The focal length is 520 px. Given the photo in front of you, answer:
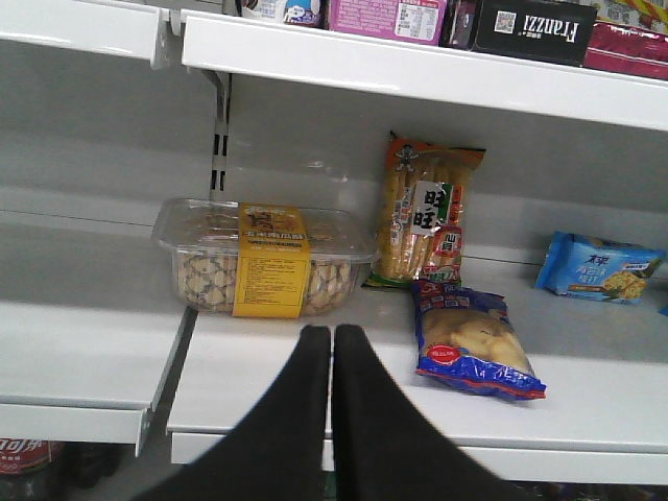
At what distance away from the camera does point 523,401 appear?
49.1 centimetres

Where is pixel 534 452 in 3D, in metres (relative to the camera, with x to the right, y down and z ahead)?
(0.171, 0.184, 0.437)

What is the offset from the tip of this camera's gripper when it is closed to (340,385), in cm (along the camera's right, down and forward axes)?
(0.2, -0.3, -2.7)

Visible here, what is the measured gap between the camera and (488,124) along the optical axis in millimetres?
721

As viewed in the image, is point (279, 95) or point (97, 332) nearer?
point (97, 332)

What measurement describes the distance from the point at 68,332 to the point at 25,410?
108mm

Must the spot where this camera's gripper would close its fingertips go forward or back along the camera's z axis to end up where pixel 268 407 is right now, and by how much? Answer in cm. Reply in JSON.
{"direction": "back", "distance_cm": 3.9}

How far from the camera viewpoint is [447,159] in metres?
0.682

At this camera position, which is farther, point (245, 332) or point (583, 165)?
point (583, 165)

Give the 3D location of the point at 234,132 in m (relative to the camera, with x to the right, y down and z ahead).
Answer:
(-0.130, -0.137, 0.687)

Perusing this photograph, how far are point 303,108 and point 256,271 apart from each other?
264mm

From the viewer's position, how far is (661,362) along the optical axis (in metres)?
0.604

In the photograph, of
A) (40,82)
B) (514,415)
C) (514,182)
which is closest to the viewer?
(514,415)

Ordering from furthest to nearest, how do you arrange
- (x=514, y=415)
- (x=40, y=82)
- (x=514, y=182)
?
(x=514, y=182) > (x=40, y=82) > (x=514, y=415)

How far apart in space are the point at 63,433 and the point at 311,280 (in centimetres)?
25.8

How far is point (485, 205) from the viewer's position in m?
0.762

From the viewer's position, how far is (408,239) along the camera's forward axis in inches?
26.57

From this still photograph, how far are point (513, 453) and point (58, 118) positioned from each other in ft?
2.111

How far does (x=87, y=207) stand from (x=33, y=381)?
33.5cm

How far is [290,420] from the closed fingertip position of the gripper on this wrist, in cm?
4.4

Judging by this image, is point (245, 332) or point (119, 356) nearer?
point (119, 356)

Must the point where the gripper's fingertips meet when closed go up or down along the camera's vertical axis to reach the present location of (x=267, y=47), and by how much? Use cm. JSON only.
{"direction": "up", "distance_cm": 13.9}

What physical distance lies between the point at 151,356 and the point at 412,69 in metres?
0.348

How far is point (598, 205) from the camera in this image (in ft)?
2.558

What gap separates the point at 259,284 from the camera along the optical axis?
1.754 ft

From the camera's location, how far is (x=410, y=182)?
0.677 m

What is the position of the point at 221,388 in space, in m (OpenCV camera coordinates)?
(-0.096, 0.135, 0.449)
